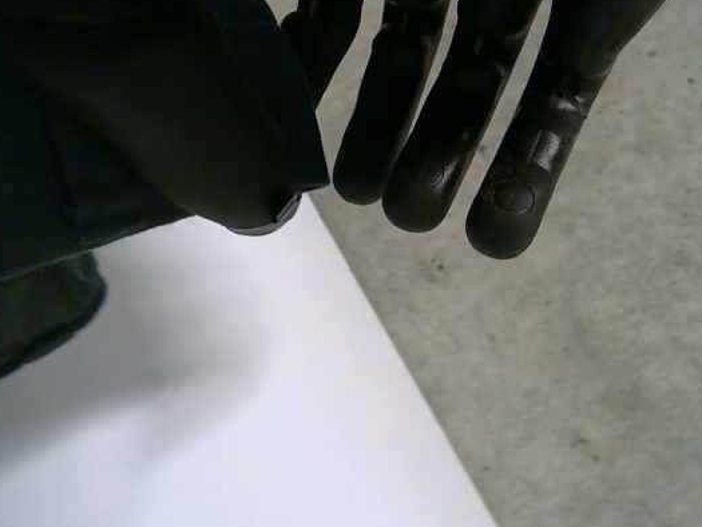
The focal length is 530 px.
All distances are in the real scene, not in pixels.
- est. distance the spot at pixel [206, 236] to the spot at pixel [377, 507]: 18.3 cm.
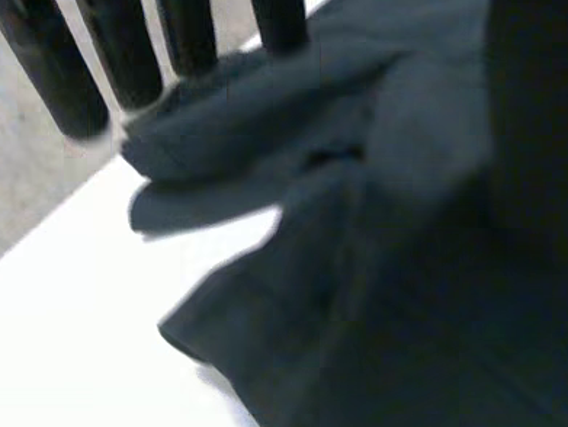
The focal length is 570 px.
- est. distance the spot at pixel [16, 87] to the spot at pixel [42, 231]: 16.0 cm.
